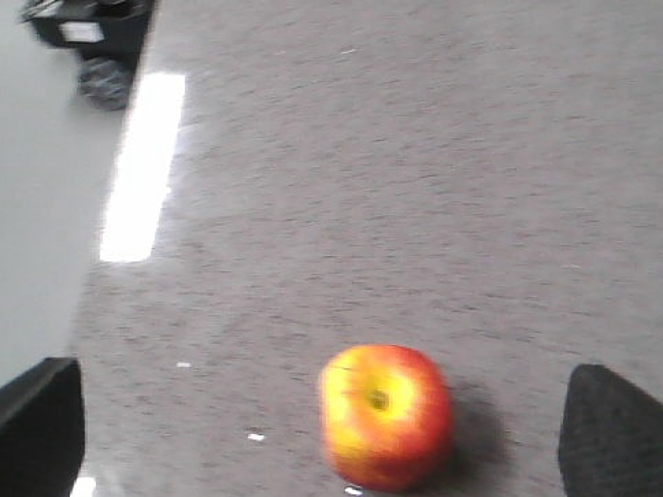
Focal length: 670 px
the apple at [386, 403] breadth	6 cm
